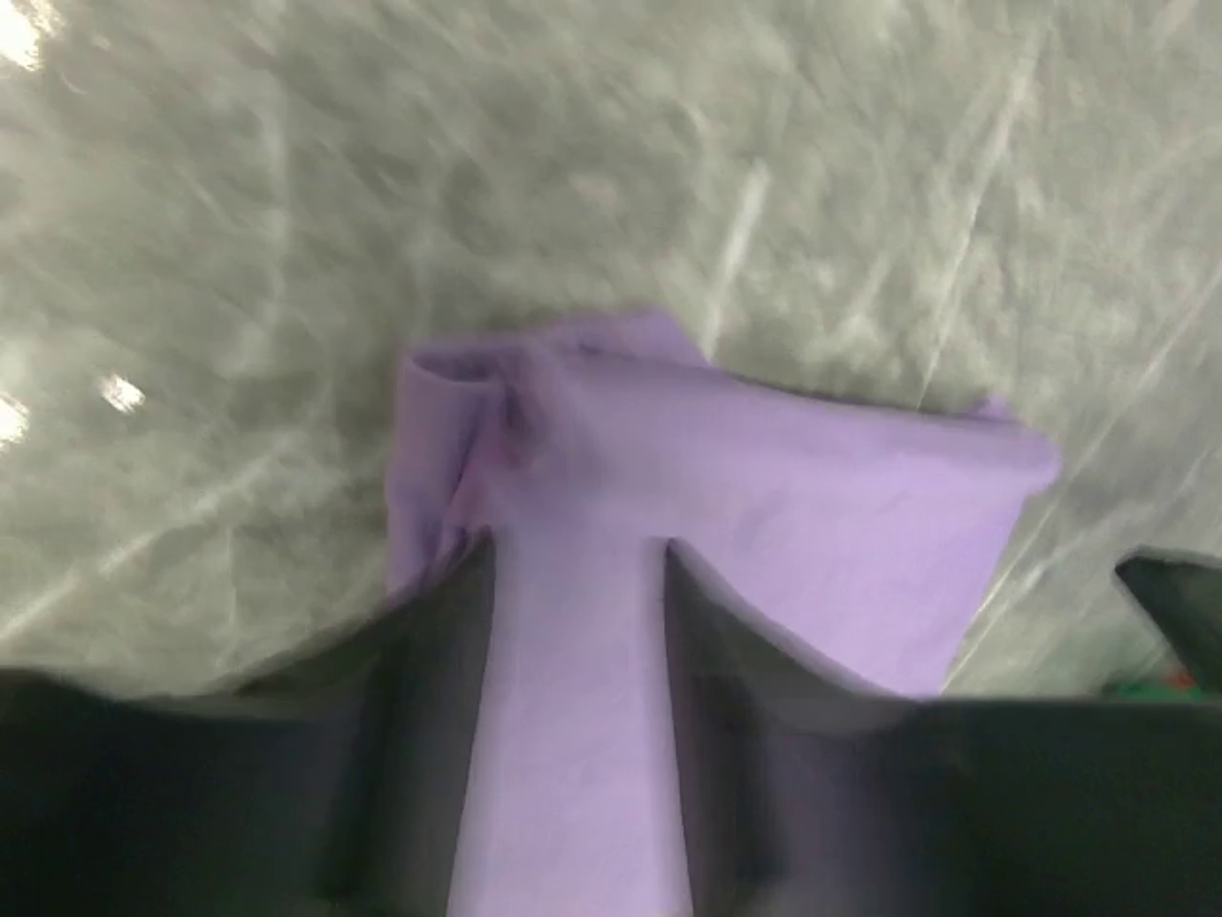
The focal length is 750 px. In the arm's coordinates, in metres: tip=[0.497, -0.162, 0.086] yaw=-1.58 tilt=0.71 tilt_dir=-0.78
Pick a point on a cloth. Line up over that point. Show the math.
Cloth: at (587, 440)
Where the gripper would land: (486, 468)
Offset right in the picture ≈ 0.025 m
Offset up in the picture ≈ 0.005 m
Picture right, in the arm's axes = (cos(yaw), sin(yaw)) = (cos(-1.58), sin(-1.58)) = (-0.009, -1.000)
Picture up, in the arm's axes = (-sin(yaw), cos(yaw)) = (1.000, -0.009)
Move = offset right × picture right + offset up × picture up = 0.025 × (-0.009, -1.000) + 0.005 × (1.000, -0.009) = (0.005, -0.025) m
Target = tip + move = (0.497, -0.162) + (0.005, -0.025) = (0.502, -0.187) m
Distance to move = √(0.005² + (-0.025)²) = 0.025 m
Already lined up (within 0.02 m)? 0.025 ≥ 0.02, so no
